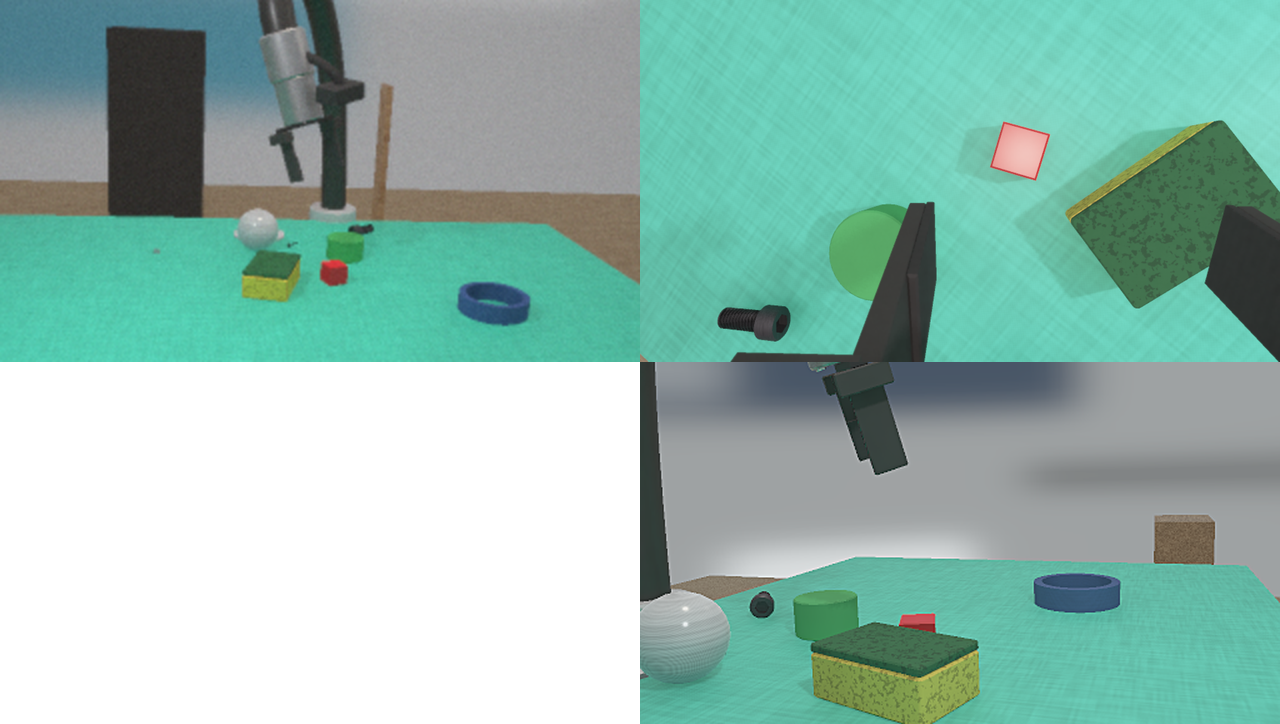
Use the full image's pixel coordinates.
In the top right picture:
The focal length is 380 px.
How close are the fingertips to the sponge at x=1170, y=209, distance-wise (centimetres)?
13.5 centimeters
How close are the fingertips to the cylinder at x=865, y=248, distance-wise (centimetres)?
17.0 centimeters
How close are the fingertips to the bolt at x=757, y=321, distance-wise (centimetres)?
26.0 centimeters
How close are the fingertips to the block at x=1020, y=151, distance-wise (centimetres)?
13.1 centimeters
